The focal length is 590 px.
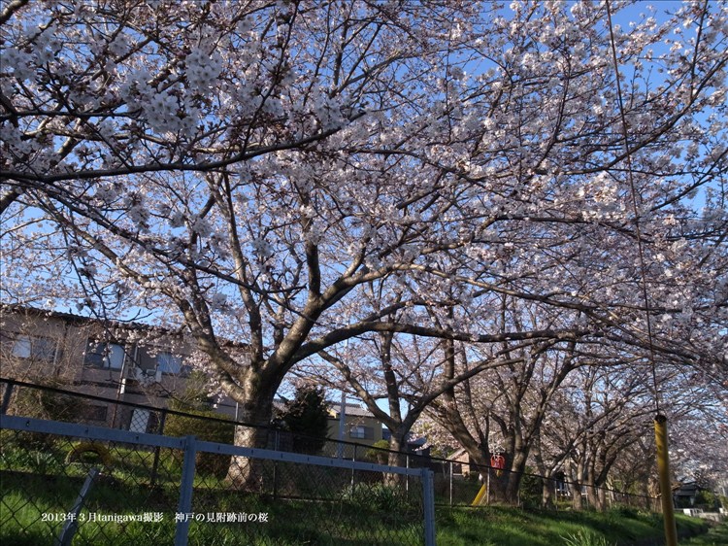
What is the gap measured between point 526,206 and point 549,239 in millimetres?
1755

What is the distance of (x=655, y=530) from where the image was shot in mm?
18641

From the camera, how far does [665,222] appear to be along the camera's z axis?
830 centimetres

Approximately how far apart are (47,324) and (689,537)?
79.4ft

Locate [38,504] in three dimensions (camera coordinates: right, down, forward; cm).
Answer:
(-233, 165, 424)

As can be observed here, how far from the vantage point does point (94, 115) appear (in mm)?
4375

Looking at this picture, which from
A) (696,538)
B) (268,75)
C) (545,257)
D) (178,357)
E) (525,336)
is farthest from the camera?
(696,538)

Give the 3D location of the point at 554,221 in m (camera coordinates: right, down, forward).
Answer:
(2.44, -0.66, 7.60)

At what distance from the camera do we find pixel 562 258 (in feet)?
31.2

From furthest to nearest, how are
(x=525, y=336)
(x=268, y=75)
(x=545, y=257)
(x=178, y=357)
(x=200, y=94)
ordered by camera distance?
(x=178, y=357) > (x=545, y=257) > (x=525, y=336) > (x=268, y=75) > (x=200, y=94)

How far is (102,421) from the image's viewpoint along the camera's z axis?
11.5m

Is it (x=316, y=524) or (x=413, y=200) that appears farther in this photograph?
(x=413, y=200)

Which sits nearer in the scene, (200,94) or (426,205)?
(200,94)

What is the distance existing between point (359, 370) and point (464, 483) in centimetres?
435

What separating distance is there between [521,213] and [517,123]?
121cm

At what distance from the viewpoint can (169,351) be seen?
564 inches

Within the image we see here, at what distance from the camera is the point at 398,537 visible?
18.2 ft

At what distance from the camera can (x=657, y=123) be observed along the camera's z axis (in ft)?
26.5

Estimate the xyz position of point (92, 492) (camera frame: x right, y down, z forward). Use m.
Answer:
(-1.85, 1.49, 4.04)

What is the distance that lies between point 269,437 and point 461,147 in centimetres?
489

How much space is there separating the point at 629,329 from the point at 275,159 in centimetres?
500

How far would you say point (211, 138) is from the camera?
247 inches

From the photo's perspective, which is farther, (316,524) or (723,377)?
(723,377)
